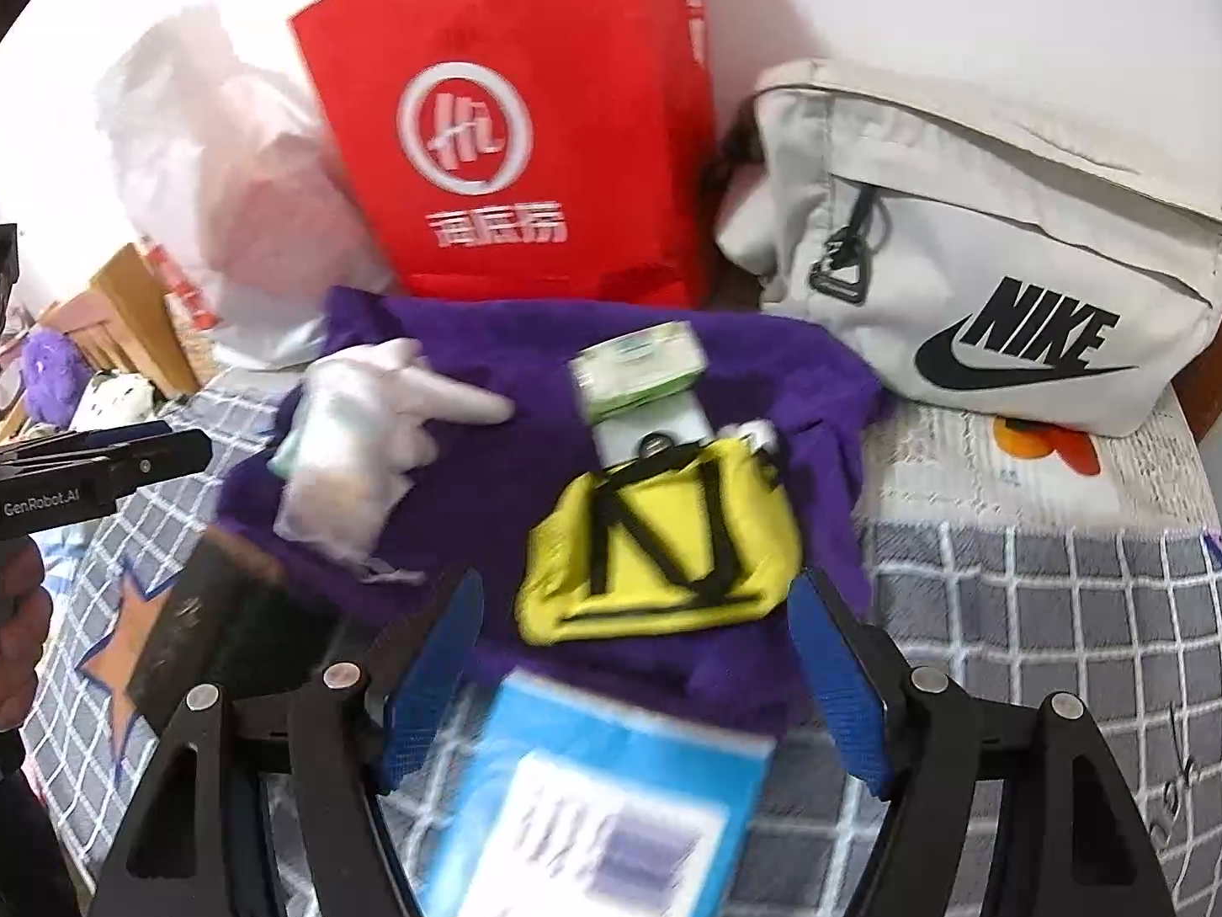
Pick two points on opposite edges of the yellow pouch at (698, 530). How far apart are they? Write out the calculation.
Real size ≈ 10.8 cm
Edge pixels: (527, 552), (796, 518)
Size in pixels = √((796 - 527)² + (552 - 518)²) = 271 px
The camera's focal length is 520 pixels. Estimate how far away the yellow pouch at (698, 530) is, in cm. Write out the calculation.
Distance = focal length × real size / size in pixels = 520 × 10.8 / 271 = 20.7 cm
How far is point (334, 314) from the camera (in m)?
0.334
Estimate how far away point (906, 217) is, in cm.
21.0
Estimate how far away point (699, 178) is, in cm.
28.0
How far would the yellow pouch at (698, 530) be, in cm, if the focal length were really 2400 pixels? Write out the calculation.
Distance = focal length × real size / size in pixels = 2400 × 10.8 / 271 = 95.6 cm
